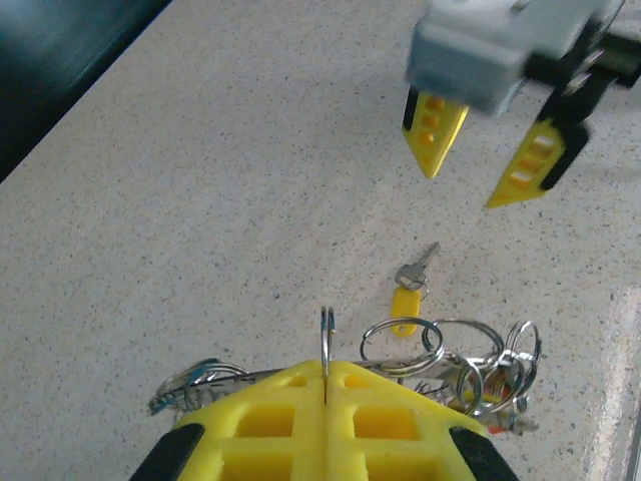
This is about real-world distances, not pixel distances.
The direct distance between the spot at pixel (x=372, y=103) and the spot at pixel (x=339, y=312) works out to 243 mm.
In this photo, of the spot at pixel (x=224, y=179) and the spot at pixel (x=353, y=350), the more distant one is the spot at pixel (x=224, y=179).
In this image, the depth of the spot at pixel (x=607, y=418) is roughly 267 mm.
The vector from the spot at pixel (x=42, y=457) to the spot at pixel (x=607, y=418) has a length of 445 mm.
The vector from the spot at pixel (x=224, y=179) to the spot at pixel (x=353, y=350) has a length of 233 mm.
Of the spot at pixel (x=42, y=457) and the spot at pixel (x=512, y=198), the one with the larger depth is the spot at pixel (x=42, y=457).
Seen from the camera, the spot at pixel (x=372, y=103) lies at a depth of 440 mm.
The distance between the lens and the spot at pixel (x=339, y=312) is 338 mm.
